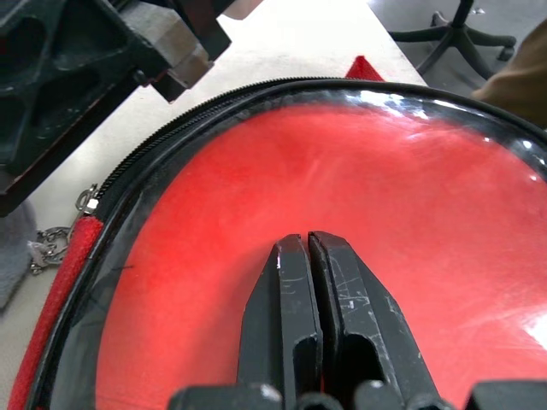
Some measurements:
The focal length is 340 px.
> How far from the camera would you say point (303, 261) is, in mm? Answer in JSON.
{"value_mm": 79}
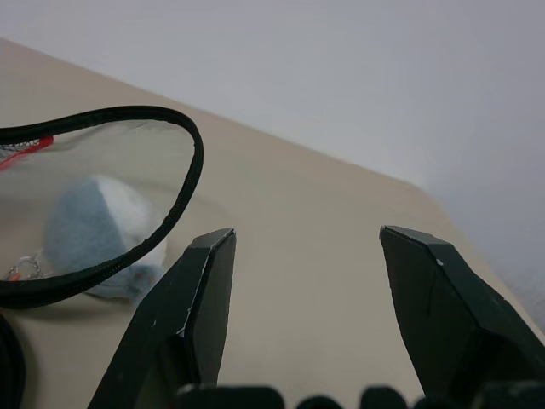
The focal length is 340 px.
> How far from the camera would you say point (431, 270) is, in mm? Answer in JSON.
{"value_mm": 72}
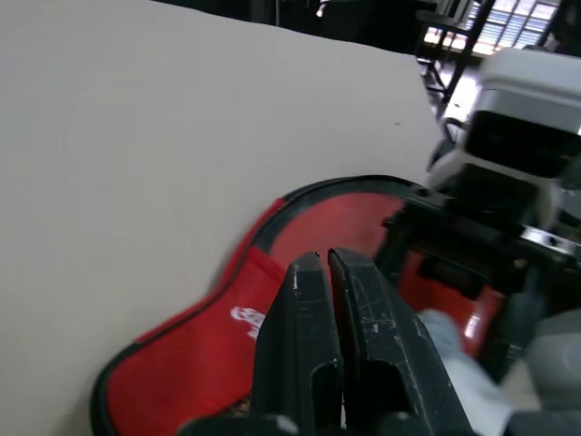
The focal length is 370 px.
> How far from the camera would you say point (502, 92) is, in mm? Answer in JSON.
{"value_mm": 123}
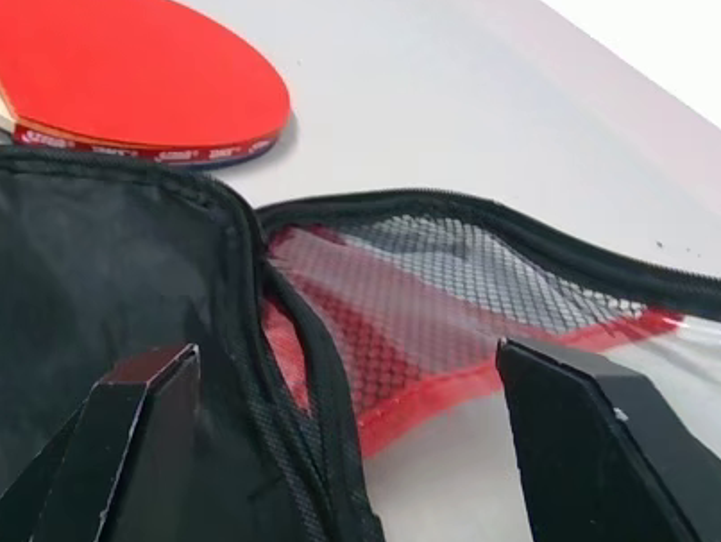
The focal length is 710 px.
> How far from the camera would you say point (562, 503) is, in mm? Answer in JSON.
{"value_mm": 85}
